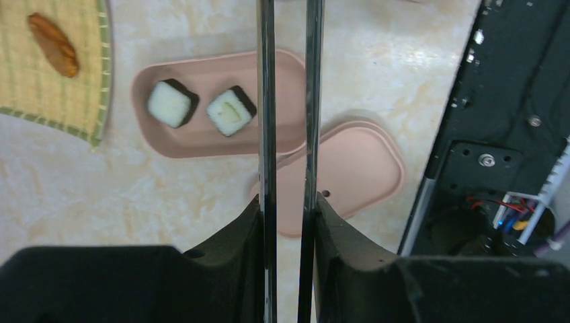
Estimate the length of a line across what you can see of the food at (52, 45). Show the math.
True span ≈ 2.9 cm
Edge pixels: (43, 51), (66, 36)
Span in pixels = √((66 − 43)² + (51 − 36)²) = 27 px
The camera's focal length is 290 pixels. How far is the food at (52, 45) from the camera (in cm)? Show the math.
Depth = focal length × true span ÷ span in pixels = 290 × 2.9 ÷ 27 = 31.1 cm
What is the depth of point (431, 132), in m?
0.31
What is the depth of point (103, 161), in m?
0.39
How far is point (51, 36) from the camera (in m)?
0.31
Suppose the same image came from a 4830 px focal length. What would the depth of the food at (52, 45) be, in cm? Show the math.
Depth = focal length × true span ÷ span in pixels = 4830 × 2.9 ÷ 27 = 518.8 cm
